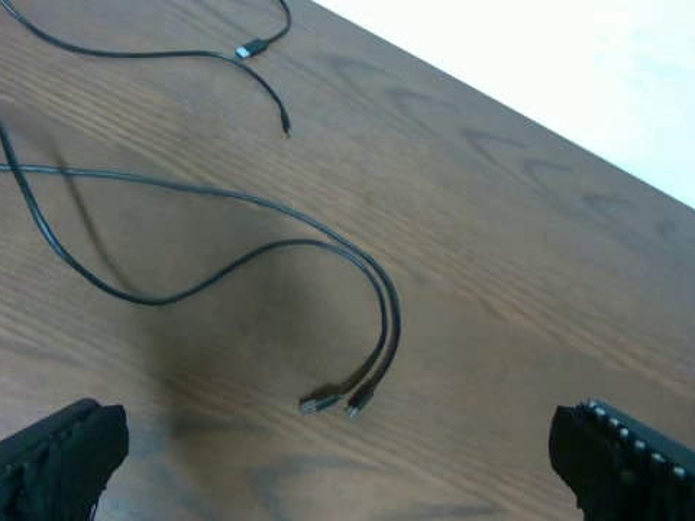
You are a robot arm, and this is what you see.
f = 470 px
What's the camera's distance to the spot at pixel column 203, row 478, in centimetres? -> Estimated at 32.4 centimetres.
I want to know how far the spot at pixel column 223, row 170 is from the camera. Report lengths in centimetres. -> 44.6 centimetres from the camera.
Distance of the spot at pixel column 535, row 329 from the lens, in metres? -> Its depth is about 0.506 metres.
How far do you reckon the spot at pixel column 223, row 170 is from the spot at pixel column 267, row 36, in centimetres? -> I get 21.1 centimetres.
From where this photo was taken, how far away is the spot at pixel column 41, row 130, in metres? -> Roughly 0.393 metres.
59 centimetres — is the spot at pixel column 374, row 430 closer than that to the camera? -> Yes.
